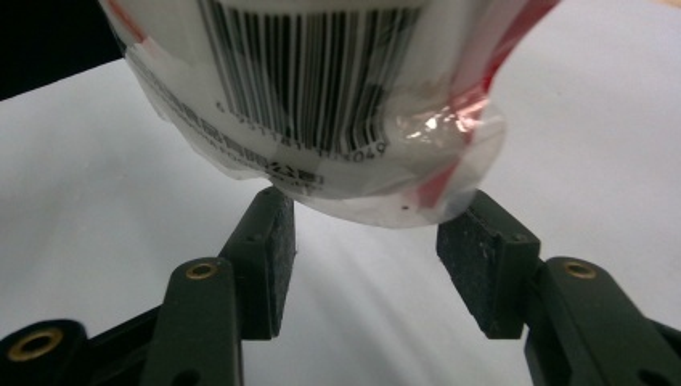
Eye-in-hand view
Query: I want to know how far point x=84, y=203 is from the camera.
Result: 19.8 centimeters
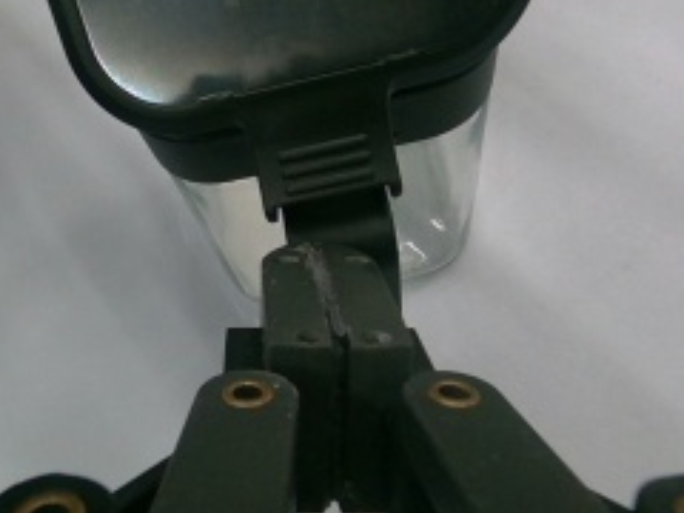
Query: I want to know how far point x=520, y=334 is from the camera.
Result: 17.2 centimeters
